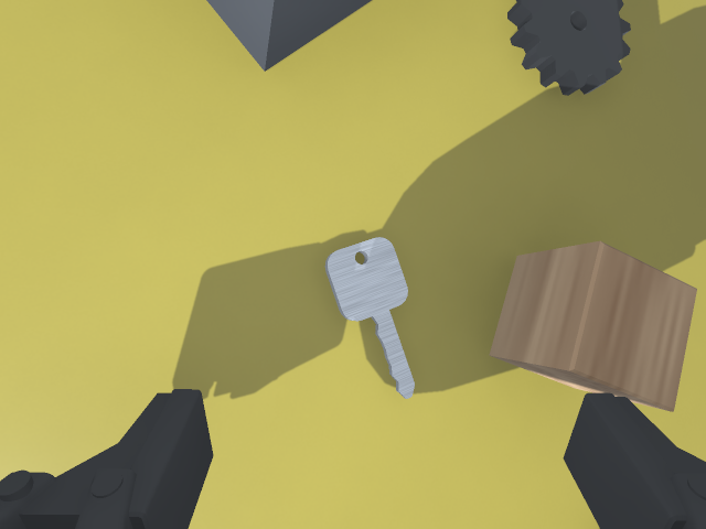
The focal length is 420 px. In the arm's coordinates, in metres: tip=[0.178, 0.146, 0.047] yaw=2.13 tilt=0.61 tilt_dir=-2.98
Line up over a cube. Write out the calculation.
Cube: pixel (597, 323)
Spot straight below the gripper: (356, 399)
Offset right in the image ≈ 0.053 m
Offset up in the image ≈ 0.023 m
Image right, in the arm's axes = (cos(yaw), sin(yaw)) = (cos(2.13), sin(2.13)) = (-0.531, 0.848)
Image up, in the arm's axes = (-sin(yaw), cos(yaw)) = (-0.848, -0.531)
Move = offset right * image right + offset up * image up = 0.053 * (-0.531, 0.848) + 0.023 * (-0.848, -0.531) = (-0.048, 0.033) m
Target = tip + move = (0.178, 0.146) + (-0.048, 0.033) = (0.130, 0.179) m
Length of the move = sqrt((-0.048)^2 + 0.033^2) = 0.058 m
Lined up before the move (within 0.02 m)? 0.058 >= 0.02, so no
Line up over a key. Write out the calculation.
Key: pixel (373, 298)
Spot straight below the gripper: (356, 399)
Offset right in the image ≈ 0.004 m
Offset up in the image ≈ 0.029 m
Image right, in the arm's axes = (cos(yaw), sin(yaw)) = (cos(2.13), sin(2.13)) = (-0.531, 0.848)
Image up, in the arm's axes = (-sin(yaw), cos(yaw)) = (-0.848, -0.531)
Move = offset right * image right + offset up * image up = 0.004 * (-0.531, 0.848) + 0.029 * (-0.848, -0.531) = (-0.027, -0.012) m
Target = tip + move = (0.178, 0.146) + (-0.027, -0.012) = (0.151, 0.134) m
Length of the move = sqrt((-0.027)^2 + (-0.012)^2) = 0.030 m
Lined up before the move (within 0.02 m)? 0.030 >= 0.02, so no
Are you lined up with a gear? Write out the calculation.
Gear: pixel (570, 46)
Spot straight below the gripper: (356, 399)
Offset right in the image ≈ 0.076 m
Offset up in the image ≈ 0.119 m
Image right, in the arm's axes = (cos(yaw), sin(yaw)) = (cos(2.13), sin(2.13)) = (-0.531, 0.848)
Image up, in the arm's axes = (-sin(yaw), cos(yaw)) = (-0.848, -0.531)
Move = offset right * image right + offset up * image up = 0.076 * (-0.531, 0.848) + 0.119 * (-0.848, -0.531) = (-0.141, 0.001) m
Target = tip + move = (0.178, 0.146) + (-0.141, 0.001) = (0.037, 0.147) m
Length of the move = sqrt((-0.141)^2 + 0.001^2) = 0.141 m
Lined up (within 0.02 m)? 0.141 >= 0.02, so no
